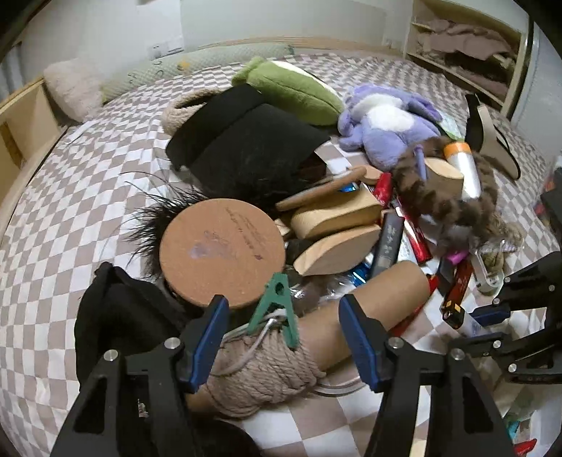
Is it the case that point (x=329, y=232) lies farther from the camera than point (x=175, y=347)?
Yes.
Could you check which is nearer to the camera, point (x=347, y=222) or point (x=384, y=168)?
Point (x=347, y=222) is closer to the camera.
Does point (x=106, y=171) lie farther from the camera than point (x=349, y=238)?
Yes.
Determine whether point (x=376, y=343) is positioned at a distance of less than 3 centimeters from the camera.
No.
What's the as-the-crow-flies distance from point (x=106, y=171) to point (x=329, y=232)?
The distance is about 42.9 centimeters.
